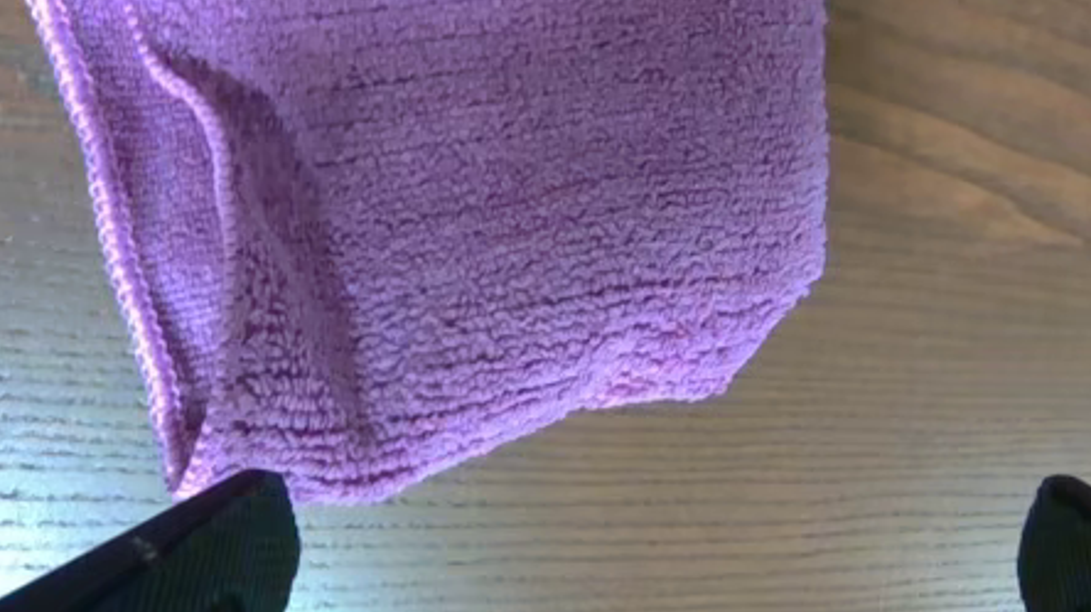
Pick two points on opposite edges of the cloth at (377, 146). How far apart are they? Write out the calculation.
Physical size ≈ 14.8 cm
Edges: (82, 146), (826, 146)
Size in pixels = 826 - 82 = 744 px
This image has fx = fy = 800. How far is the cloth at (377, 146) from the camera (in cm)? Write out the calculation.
Distance = focal length · physical size / size in pixels = 800 · 14.8 / 744 = 15.9 cm
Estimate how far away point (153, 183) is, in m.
0.14
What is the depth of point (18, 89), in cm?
15.3
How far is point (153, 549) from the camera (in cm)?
7.2
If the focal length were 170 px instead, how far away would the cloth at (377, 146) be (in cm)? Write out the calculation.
Distance = focal length · physical size / size in pixels = 170 · 14.8 / 744 = 3.4 cm
